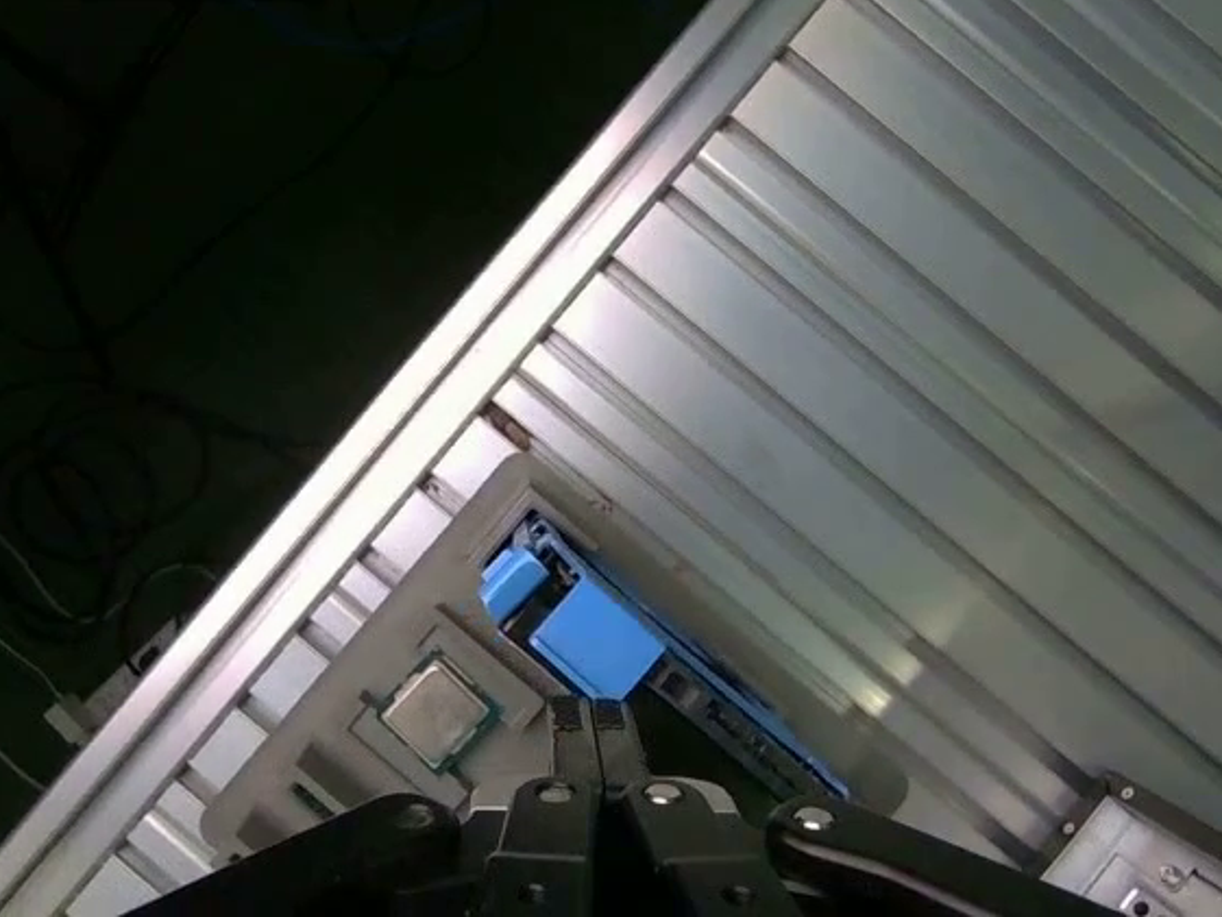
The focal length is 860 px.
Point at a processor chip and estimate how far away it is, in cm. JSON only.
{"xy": [438, 715], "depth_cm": 33.8}
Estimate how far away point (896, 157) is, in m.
0.37
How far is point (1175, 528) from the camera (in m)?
0.36
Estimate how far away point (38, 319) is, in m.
1.19
